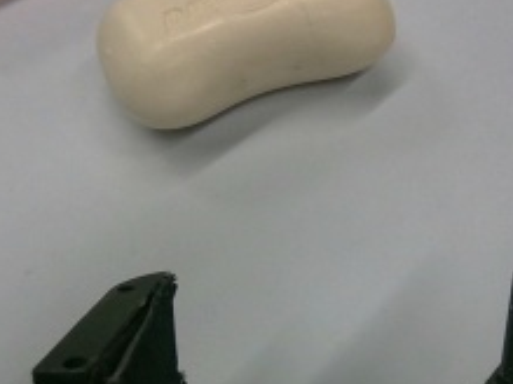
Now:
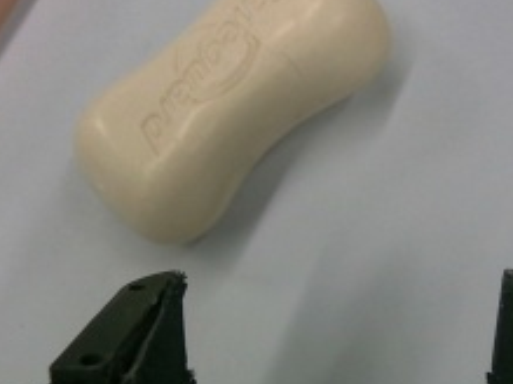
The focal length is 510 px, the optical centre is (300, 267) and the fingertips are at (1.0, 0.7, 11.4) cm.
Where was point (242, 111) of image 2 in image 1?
[253, 33]
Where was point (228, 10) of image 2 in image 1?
out of view
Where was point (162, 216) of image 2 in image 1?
[149, 90]
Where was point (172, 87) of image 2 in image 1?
out of view
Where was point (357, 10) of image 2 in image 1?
[371, 1]
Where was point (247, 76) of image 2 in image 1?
[267, 7]
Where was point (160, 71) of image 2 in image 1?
out of view
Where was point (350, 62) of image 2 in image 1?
[354, 36]
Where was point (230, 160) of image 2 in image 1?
[228, 69]
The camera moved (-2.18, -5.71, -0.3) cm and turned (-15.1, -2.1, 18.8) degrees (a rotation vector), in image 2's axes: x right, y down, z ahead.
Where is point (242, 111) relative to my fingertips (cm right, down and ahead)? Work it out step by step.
Same point in image 1: (253, 33)
Lens distortion: small
With the camera's turn undone = (253, 33) rotated by (15.1, 2.1, -18.8) degrees = (156, -120)
Parallax in y = -120 - 111 = -231 px
Pixels from centre = -120 - 267 = -387 px
Depth = (focal length × move down - pixels from centre × move ahead) / parallax = (510 × (-5.71) - (-387) × (-0.3)) / (-231) = (-2912.1 - 116.1) / (-231) = -3028.2 / (-231) = 13.1 cm
Right of the camera = (x - centre x) × depth / focal length = (242 - 300) × 13.1 / 510 = -1.5 cm
Down from the camera = (y - centre y) × depth / focal length = (111 - 267) × 13.1 / 510 = -4.0 cm
Offset = (right, down, depth) - fingertips = (-1.5, -4.0, 13.1) - (1.0, 0.7, 11.4) = (-2.5, -4.7, 1.7) cm
Would the fingertips close on that exact spot? no
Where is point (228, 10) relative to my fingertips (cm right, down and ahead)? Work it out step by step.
Same point in image 1: out of view, so can't triangulate
Depth by eye ≈ 13.2 cm
Right of the camera = (x - centre x) × depth / focal length = (228 - 300) × 13.2 / 510 = -1.9 cm
Down from the camera = (y - centre y) × depth / focal length = (10 - 267) × 13.2 / 510 = -6.7 cm
Offset = (right, down, depth) - fingertips = (-1.9, -6.7, 13.2) - (1.0, 0.7, 11.4) = (-2.9, -7.4, 1.8) cm
Would the fingertips close on that exact spot? no
